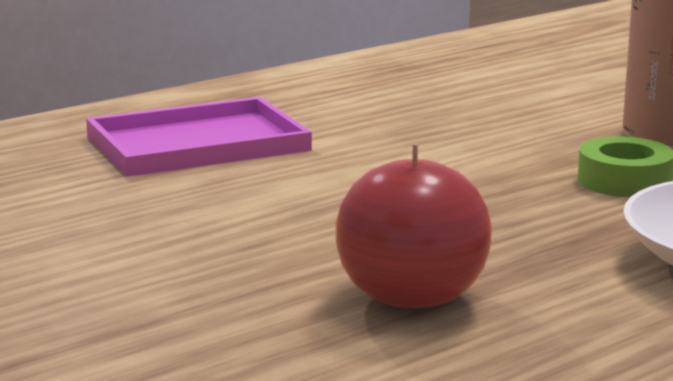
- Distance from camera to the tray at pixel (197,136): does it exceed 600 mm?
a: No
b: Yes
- b
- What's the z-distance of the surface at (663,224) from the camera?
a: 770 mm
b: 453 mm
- a
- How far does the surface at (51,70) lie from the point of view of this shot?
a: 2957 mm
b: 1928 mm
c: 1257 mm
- c
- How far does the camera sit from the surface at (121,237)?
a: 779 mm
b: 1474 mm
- a
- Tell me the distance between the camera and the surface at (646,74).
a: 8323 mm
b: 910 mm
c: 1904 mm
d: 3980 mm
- b
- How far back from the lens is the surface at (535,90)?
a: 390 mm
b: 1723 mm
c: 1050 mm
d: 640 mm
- c
